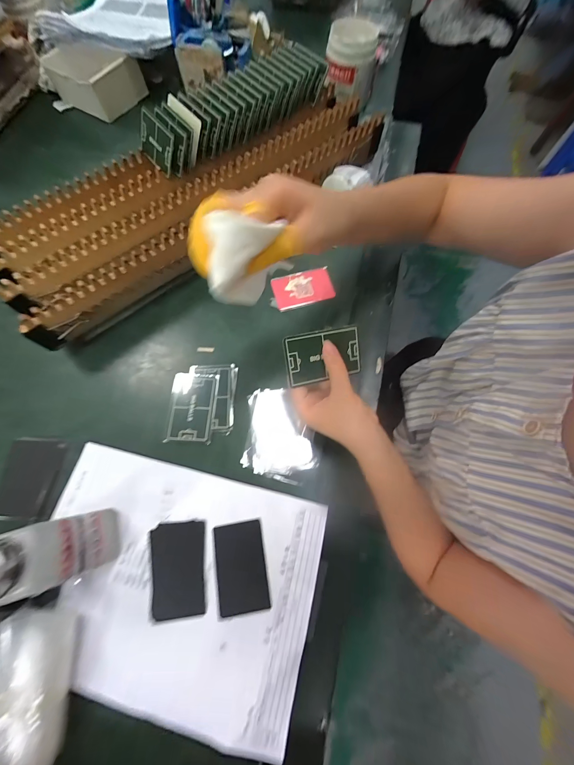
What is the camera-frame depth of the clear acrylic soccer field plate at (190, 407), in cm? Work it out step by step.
Edges: (191, 369), (180, 442)
True span across the view ≈ 9.2 cm
Span in pixels = √((191 − 180)² + (442 − 369)²) = 74 px
Focal length ≈ 270 px
Distance from the camera = focal length × true span ÷ span in pixels = 270 × 9.2 ÷ 74 = 33.6 cm
